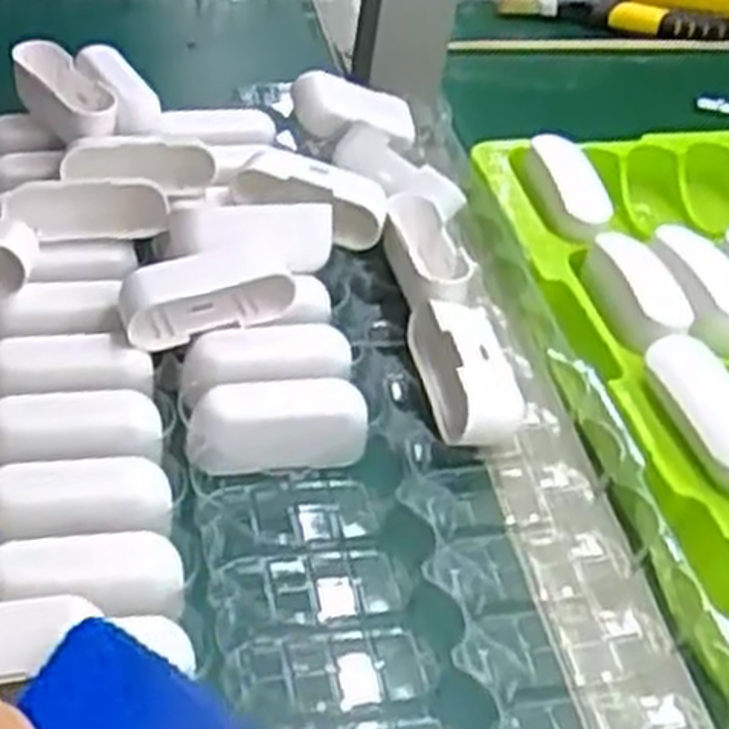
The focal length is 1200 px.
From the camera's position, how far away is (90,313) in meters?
0.445

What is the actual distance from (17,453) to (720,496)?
0.238 meters

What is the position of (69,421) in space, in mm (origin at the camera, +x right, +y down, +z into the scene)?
(-101, 20, 403)

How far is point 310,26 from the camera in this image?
728 millimetres

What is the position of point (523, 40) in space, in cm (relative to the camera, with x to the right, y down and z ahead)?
(9.8, -20.1, 74.2)

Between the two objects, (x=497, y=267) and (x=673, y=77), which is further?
(x=673, y=77)

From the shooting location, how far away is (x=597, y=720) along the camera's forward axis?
1.248ft

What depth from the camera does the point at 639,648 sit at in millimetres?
403

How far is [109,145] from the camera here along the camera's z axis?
494 mm

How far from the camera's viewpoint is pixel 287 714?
0.361 m

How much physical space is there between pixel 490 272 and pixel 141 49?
0.298 metres

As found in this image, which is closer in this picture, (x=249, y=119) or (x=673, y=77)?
(x=249, y=119)

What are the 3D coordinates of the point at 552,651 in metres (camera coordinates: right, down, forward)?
(0.058, 0.089, 0.395)

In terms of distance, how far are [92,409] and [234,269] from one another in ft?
0.278

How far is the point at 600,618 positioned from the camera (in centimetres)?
40.8

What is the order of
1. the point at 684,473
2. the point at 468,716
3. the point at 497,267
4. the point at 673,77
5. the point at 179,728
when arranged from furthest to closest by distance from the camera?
the point at 673,77, the point at 497,267, the point at 684,473, the point at 468,716, the point at 179,728

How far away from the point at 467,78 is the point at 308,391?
1.239 feet

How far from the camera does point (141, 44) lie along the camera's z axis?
69.1 cm

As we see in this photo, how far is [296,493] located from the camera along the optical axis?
0.432 metres

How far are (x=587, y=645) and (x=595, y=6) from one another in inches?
18.35

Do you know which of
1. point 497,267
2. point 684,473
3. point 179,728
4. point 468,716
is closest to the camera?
point 179,728

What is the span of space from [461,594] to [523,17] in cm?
45.7

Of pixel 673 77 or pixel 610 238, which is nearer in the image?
pixel 610 238
